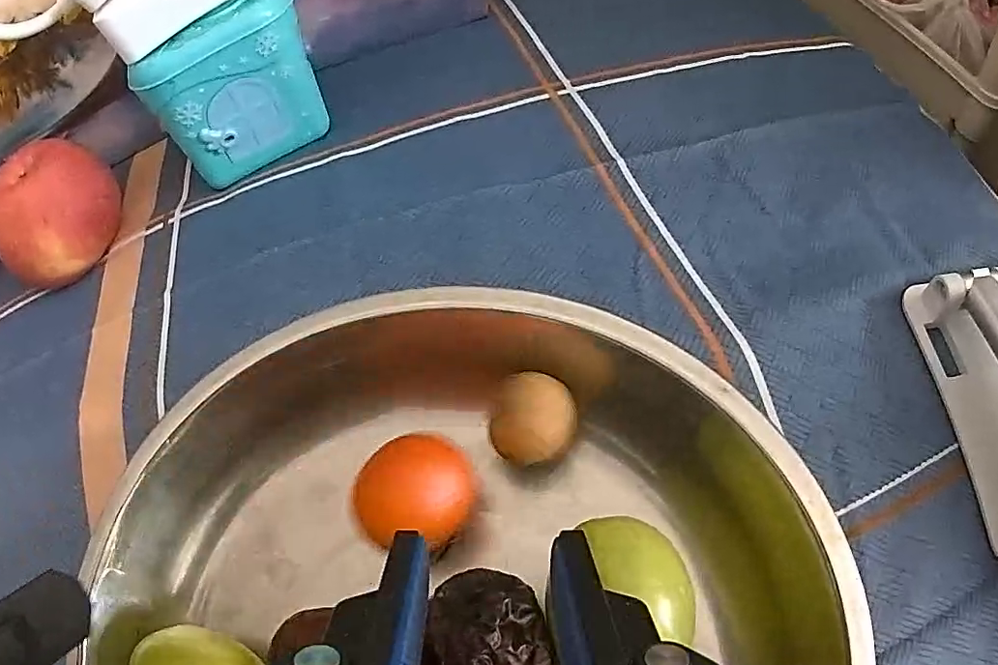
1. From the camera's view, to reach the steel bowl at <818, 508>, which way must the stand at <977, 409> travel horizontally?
left
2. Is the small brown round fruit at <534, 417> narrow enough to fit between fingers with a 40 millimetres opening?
Yes.
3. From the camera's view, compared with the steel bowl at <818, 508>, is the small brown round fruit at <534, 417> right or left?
left
